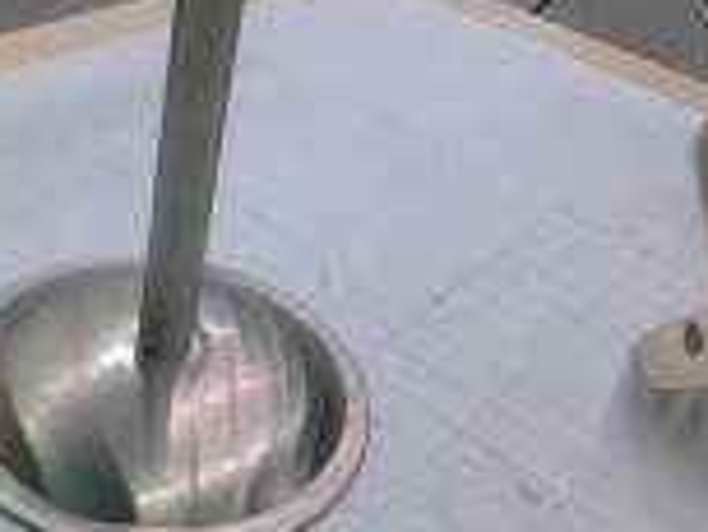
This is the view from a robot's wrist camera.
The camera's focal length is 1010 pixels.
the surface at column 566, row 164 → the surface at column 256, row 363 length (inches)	10.3
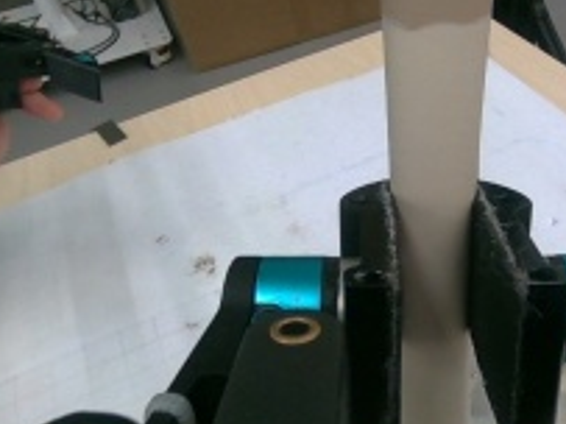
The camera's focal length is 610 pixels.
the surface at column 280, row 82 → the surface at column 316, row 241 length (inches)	10.1
